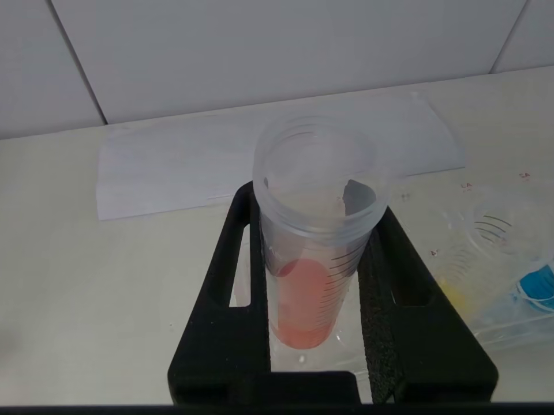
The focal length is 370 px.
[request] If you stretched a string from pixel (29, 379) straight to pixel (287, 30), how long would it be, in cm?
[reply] Roughly 30.9 cm in a straight line.
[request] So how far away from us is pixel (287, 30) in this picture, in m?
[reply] 0.312 m or so.
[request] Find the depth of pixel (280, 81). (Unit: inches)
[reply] 13.9 in, roughly.
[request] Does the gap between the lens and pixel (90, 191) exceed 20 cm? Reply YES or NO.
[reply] YES
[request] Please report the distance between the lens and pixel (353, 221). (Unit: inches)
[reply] Around 3.6 in.
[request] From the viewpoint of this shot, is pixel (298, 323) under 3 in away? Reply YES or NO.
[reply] NO
